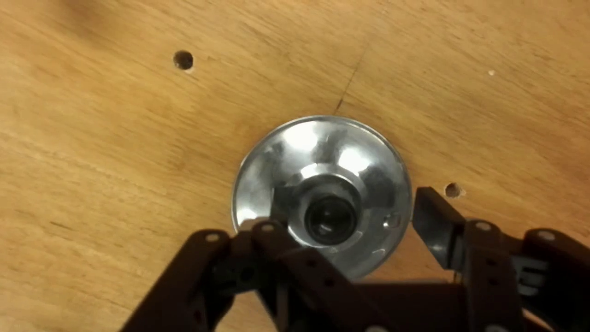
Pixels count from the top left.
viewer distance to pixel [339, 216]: 15.0 centimetres.
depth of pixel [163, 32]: 16.0 centimetres.
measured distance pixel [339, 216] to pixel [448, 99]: 8.3 centimetres.
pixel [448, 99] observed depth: 17.1 centimetres.
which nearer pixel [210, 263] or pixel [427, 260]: Pixel [210, 263].
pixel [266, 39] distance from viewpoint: 16.2 centimetres.
